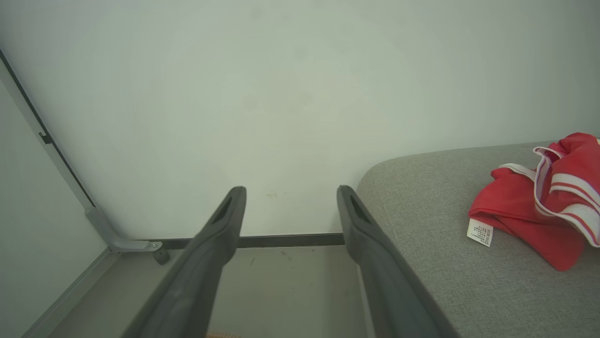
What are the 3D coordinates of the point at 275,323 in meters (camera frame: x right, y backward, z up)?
(-0.064, -0.586, -0.355)

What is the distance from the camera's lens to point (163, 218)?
81.0cm

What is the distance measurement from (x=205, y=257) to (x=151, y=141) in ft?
2.35

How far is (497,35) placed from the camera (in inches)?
16.66

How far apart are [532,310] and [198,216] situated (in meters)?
0.81

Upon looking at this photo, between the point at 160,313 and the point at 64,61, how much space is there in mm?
837

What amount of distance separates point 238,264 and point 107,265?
51.2 cm

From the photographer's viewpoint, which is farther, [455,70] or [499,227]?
[455,70]

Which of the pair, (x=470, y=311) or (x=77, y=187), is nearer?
(x=470, y=311)

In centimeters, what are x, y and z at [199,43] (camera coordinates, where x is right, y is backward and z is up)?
(-22.5, -50.1, 31.6)

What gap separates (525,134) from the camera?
1.680 ft

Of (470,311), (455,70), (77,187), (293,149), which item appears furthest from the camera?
(77,187)

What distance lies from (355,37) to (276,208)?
1.629 feet

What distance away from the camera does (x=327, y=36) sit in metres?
0.47

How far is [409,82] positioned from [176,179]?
68.7cm

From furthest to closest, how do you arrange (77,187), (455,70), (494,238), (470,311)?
1. (77,187)
2. (455,70)
3. (494,238)
4. (470,311)

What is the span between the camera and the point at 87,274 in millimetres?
743

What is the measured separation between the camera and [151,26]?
0.49 meters

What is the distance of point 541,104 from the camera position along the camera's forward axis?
0.47 m

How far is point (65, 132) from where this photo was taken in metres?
0.66

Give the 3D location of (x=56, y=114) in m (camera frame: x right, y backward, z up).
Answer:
(-0.717, -0.634, 0.210)

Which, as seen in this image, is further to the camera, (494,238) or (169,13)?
(169,13)

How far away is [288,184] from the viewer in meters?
0.67
